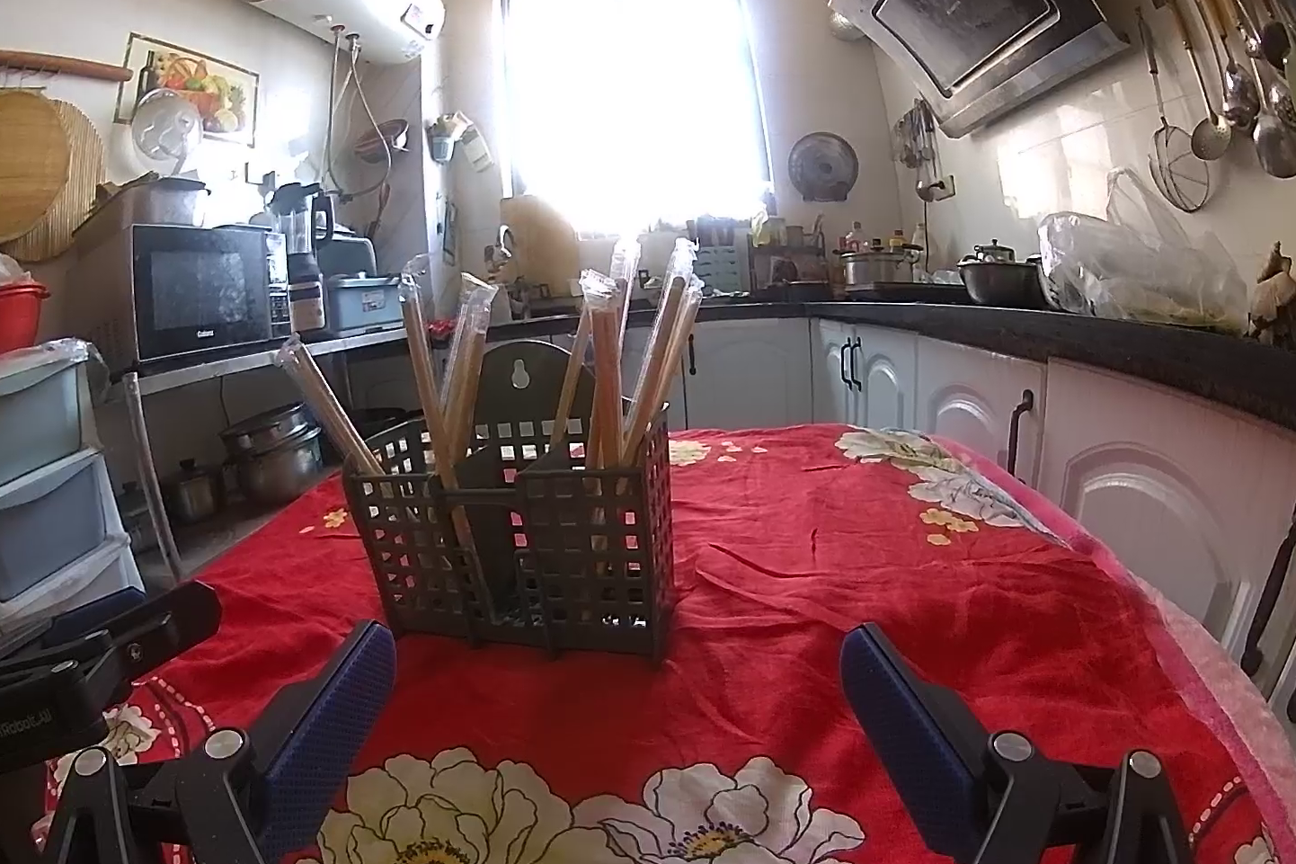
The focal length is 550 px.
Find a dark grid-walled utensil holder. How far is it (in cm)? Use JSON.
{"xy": [570, 552], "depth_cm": 26.7}
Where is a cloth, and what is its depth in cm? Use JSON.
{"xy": [570, 852], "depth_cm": 16.1}
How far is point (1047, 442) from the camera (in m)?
0.46
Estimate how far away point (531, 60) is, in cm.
200.4
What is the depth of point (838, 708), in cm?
21.1
